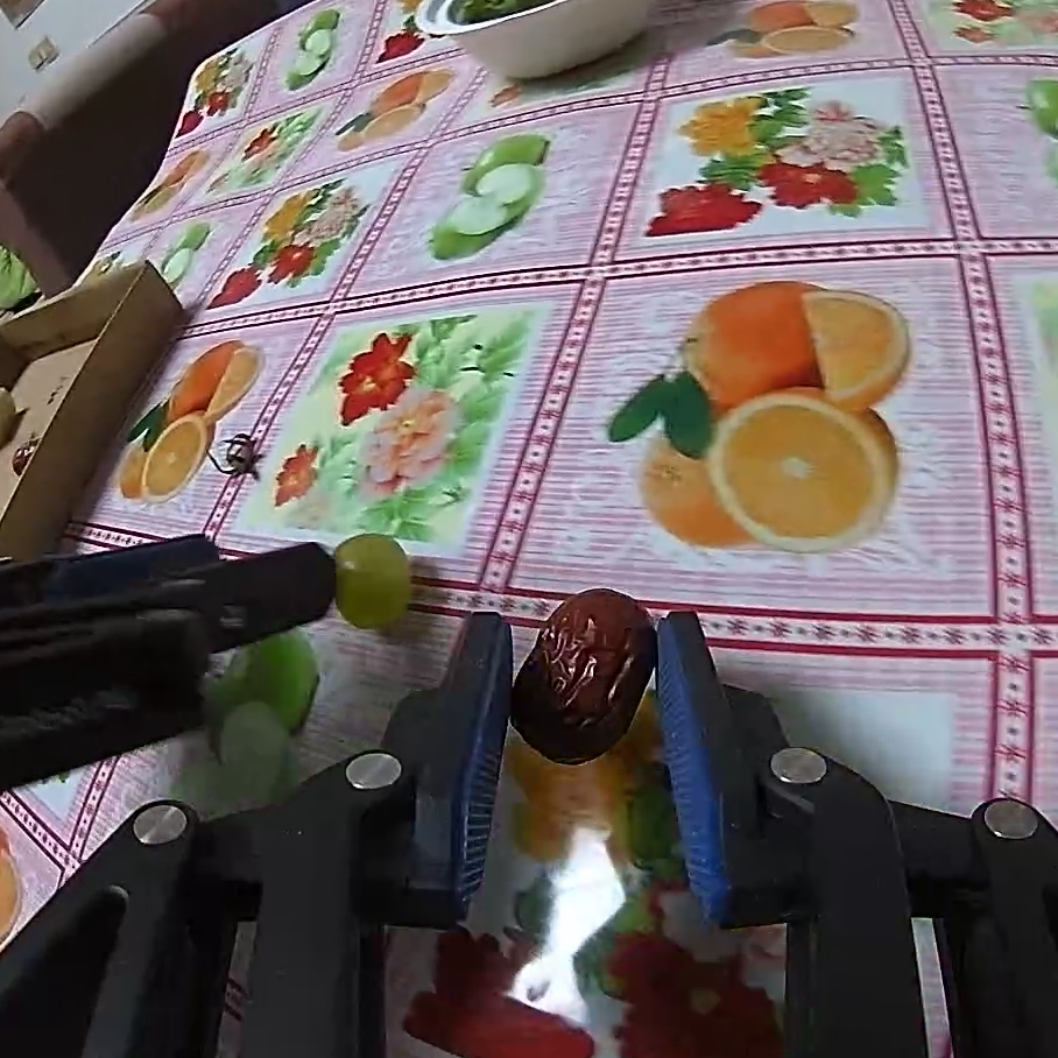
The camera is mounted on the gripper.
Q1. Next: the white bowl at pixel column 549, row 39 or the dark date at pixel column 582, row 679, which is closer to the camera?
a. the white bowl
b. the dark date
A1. b. the dark date

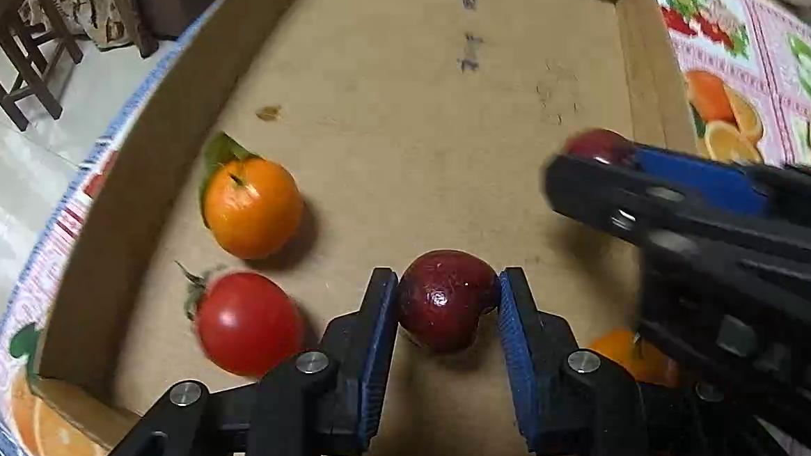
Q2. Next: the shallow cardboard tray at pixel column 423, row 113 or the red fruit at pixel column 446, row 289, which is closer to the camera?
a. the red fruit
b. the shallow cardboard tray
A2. a. the red fruit

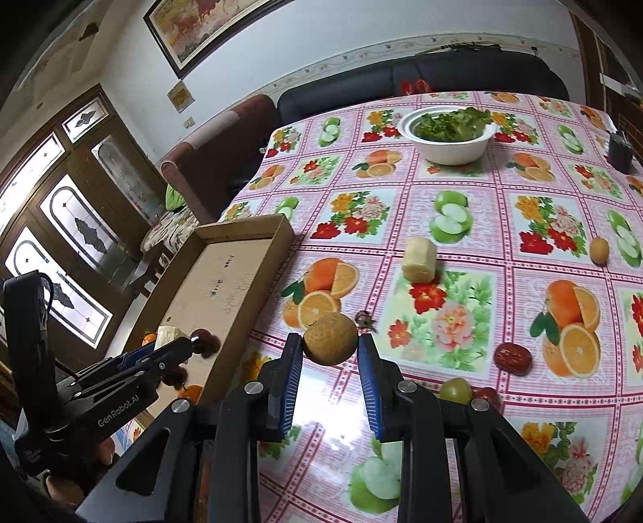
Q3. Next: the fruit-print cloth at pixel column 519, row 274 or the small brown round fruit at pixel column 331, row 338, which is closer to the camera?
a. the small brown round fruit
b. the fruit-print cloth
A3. a. the small brown round fruit

